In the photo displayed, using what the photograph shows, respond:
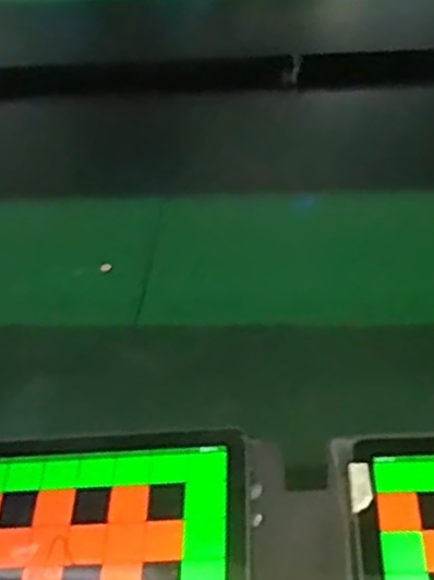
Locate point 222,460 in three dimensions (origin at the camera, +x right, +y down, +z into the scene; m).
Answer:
(0.003, 0.075, 0.351)

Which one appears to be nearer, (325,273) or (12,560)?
(12,560)

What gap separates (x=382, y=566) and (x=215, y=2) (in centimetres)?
111.5

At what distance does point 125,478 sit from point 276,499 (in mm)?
67

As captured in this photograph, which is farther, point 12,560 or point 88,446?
point 88,446

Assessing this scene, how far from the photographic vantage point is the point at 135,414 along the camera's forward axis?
420 mm

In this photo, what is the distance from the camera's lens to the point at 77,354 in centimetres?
46.0

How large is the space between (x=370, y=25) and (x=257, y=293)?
2.775 ft

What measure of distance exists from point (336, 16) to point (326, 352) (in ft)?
3.114

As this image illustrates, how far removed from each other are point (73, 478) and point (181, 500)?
0.051 m

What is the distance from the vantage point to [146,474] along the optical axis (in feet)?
1.153

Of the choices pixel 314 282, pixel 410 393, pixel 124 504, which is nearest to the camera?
pixel 124 504

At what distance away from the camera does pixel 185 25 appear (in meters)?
1.295

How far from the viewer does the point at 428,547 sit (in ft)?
1.030

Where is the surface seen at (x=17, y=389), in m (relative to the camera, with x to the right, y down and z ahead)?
(-0.108, 0.055, 0.439)

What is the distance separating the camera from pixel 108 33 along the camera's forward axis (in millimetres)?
1291

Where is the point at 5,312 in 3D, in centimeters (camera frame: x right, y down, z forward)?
(-12.7, 1.4, 48.6)

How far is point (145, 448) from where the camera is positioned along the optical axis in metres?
0.364

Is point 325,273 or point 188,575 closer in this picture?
point 188,575

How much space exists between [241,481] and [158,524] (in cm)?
4.0

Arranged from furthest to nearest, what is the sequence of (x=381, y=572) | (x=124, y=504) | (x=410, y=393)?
1. (x=410, y=393)
2. (x=124, y=504)
3. (x=381, y=572)

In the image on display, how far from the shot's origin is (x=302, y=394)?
0.424 m

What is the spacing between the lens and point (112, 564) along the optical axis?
0.322 m
